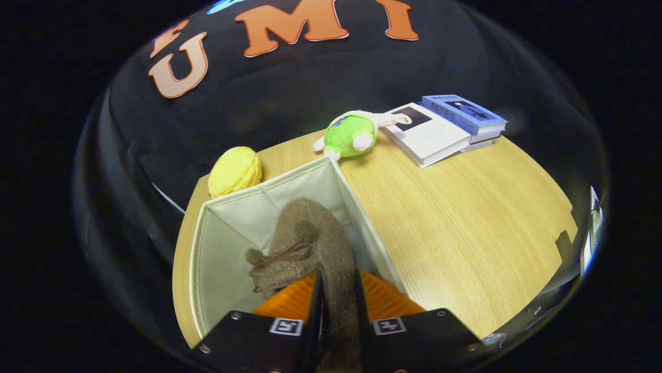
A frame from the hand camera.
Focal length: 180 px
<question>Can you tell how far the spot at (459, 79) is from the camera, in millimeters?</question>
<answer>568 mm</answer>
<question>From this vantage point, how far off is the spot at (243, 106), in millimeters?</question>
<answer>551 mm</answer>
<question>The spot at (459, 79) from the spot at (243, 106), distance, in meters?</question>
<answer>0.961 m</answer>
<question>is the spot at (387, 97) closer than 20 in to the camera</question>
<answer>no</answer>
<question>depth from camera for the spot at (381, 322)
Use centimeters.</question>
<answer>5.9 cm</answer>
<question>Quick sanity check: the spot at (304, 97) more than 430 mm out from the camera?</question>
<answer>yes</answer>
